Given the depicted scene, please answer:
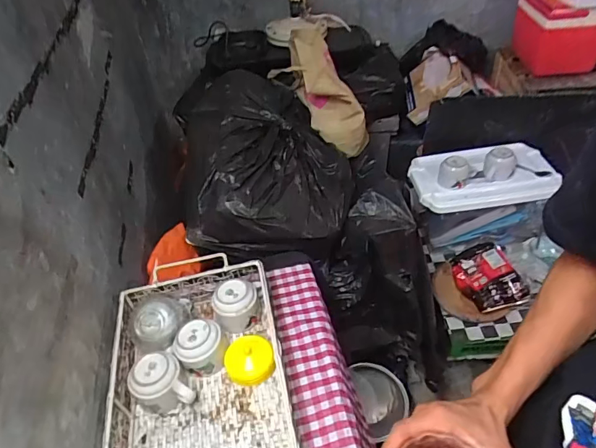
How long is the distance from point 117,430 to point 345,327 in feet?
1.983

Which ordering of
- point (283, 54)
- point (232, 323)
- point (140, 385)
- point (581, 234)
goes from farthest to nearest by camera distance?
point (283, 54) > point (232, 323) > point (140, 385) > point (581, 234)

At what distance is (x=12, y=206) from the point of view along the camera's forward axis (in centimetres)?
53.7

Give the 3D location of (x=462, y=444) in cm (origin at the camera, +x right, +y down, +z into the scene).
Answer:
(15.3, 20.4, 41.0)

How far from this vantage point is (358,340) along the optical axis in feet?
3.802

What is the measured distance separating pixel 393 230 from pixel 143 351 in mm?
538

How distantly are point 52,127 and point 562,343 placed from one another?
0.748m

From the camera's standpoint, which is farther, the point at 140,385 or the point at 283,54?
the point at 283,54

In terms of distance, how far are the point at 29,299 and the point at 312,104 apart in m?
0.764

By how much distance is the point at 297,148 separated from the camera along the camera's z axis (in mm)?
984

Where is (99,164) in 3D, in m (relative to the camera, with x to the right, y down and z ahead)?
(-0.392, -0.117, 0.876)

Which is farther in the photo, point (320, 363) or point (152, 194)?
point (152, 194)

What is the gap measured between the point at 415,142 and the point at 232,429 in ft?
3.578

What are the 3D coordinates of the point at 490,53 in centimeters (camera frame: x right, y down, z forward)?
(66.1, -58.5, 152.0)

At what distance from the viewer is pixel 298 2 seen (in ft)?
4.762

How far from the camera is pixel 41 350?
21.14 inches

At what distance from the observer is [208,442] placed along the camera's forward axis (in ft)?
2.126

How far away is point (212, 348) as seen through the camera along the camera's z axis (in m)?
0.708

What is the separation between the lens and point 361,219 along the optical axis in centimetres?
97.0

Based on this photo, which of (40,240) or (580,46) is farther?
(580,46)

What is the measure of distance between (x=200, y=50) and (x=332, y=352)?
1117 mm

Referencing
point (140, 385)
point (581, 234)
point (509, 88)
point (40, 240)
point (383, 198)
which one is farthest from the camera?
point (509, 88)

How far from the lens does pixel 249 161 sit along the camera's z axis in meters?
0.900
